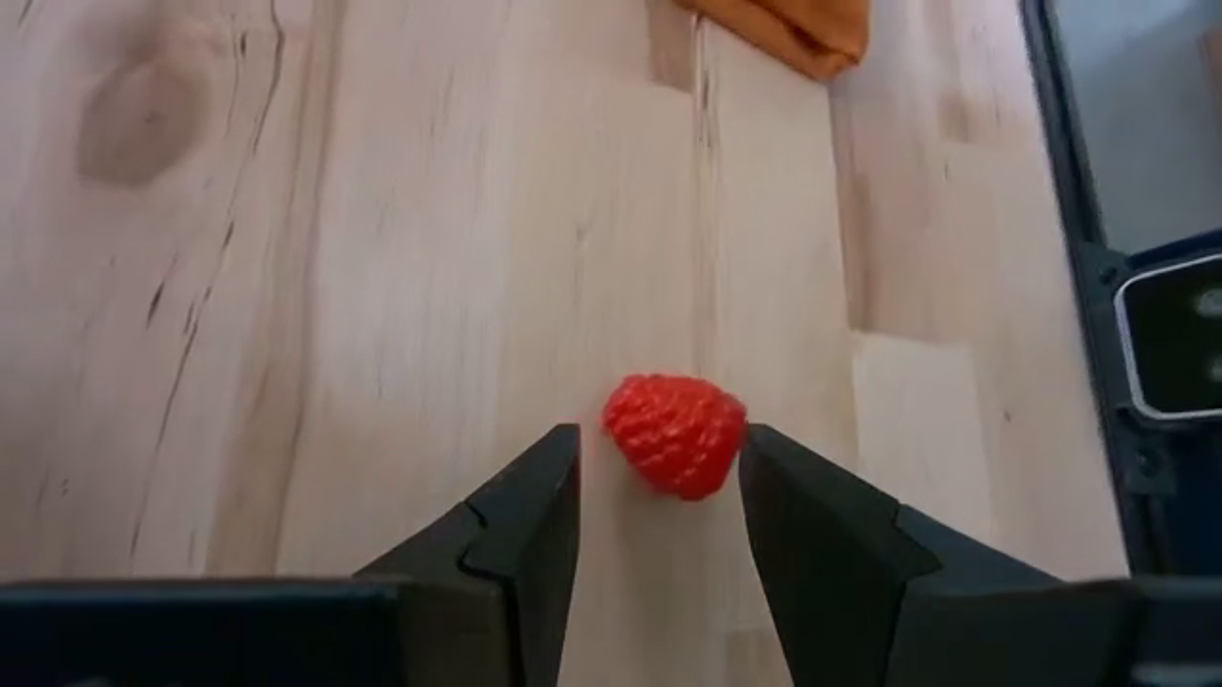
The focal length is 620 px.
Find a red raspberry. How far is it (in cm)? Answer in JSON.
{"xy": [673, 418], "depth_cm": 11.4}
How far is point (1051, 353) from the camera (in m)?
0.184
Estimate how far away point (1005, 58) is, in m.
0.216
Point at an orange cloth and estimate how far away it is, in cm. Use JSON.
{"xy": [812, 31], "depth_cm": 16.9}
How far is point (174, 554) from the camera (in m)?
0.094
